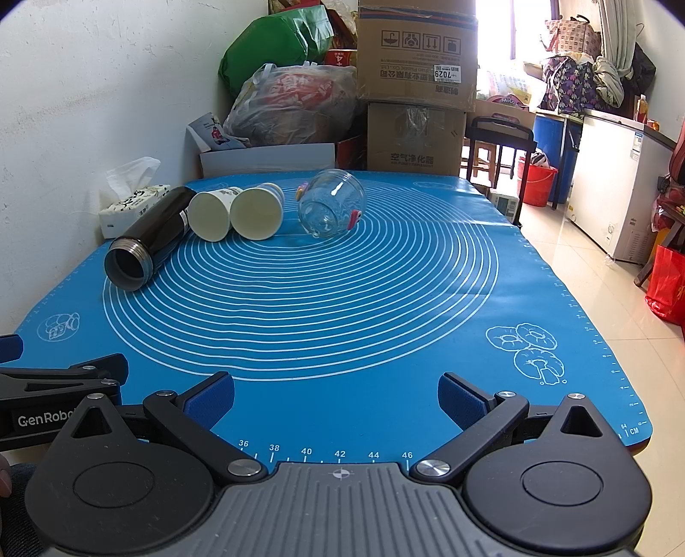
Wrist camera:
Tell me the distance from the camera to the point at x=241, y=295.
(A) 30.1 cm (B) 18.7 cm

(A)

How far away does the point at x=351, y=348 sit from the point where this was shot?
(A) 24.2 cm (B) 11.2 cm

(A)

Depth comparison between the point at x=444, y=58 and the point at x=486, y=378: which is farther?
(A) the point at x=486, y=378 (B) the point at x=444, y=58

(B)

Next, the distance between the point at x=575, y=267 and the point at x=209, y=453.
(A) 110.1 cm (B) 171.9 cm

(B)

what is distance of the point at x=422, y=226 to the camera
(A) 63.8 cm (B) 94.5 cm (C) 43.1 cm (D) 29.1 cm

(C)

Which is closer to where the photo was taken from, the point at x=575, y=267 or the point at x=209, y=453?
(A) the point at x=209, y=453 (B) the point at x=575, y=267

(A)

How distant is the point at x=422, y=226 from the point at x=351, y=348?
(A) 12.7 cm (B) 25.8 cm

(B)

